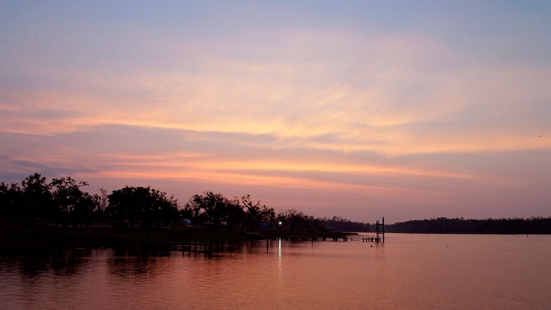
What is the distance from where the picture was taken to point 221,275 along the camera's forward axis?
44.0 m

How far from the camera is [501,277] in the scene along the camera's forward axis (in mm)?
49188

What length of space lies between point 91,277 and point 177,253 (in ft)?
105

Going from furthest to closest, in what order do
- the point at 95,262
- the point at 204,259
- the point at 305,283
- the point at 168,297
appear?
the point at 204,259 → the point at 95,262 → the point at 305,283 → the point at 168,297

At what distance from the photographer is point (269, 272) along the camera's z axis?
48656 millimetres

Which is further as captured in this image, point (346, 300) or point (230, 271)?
point (230, 271)

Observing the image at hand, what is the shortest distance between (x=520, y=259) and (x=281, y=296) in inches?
2422

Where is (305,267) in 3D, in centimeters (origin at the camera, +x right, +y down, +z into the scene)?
(368, 1398, 5453)

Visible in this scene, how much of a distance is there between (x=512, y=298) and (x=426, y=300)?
26.6 feet

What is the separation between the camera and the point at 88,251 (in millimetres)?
63812

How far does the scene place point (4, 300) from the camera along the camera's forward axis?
27.6 meters

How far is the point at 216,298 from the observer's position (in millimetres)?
31859

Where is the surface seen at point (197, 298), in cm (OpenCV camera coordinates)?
(-560, 1032, 3166)

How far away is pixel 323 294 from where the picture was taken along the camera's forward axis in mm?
34906

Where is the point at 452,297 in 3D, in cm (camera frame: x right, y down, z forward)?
(1413, 1140, 3519)

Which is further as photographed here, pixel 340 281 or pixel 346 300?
pixel 340 281

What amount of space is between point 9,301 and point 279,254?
52297 millimetres

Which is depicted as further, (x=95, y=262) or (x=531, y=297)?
(x=95, y=262)

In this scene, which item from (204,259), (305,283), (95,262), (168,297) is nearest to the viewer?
(168,297)

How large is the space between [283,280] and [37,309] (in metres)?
22.6

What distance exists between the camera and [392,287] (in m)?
39.8

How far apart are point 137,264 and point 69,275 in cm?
1218

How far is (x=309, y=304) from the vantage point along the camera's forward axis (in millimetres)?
30766
